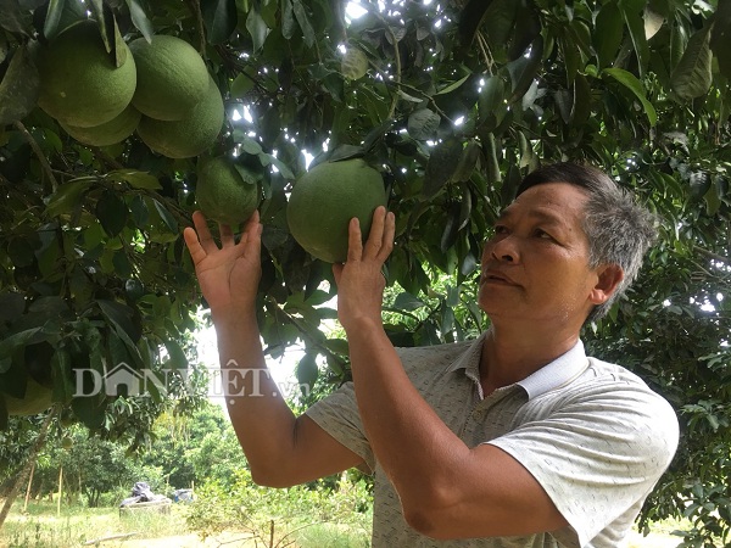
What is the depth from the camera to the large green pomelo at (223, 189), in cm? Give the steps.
Edges: (199, 170), (250, 217)
True size parallel to the image plane ~ 12.4 cm
Size in the image = sqrt((250 - 199)**2 + (217 - 170)**2) = 69 px
Focal length ~ 760 px
Distance = focal length * true size / size in the image = 760 * 12.4 / 69 = 136.6 cm
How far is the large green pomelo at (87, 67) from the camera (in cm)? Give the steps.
Edges: (87, 20), (87, 128)
True size parallel to the image plane ~ 14.8 cm
Size in the image = 128 - 20 = 108 px
Distance = focal length * true size / size in the image = 760 * 14.8 / 108 = 104.1 cm
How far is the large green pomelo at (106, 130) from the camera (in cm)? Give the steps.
Edges: (69, 136), (141, 116)
True size parallel to the image plane ~ 12.0 cm
Size in the image = sqrt((141 - 69)**2 + (136 - 116)**2) = 75 px
Distance = focal length * true size / size in the image = 760 * 12.0 / 75 = 121.6 cm
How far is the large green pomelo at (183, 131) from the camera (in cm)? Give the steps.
Edges: (142, 140), (221, 97)
True size parallel to the image plane ~ 15.1 cm
Size in the image = sqrt((221 - 142)**2 + (140 - 97)**2) = 90 px
Distance = focal length * true size / size in the image = 760 * 15.1 / 90 = 127.5 cm
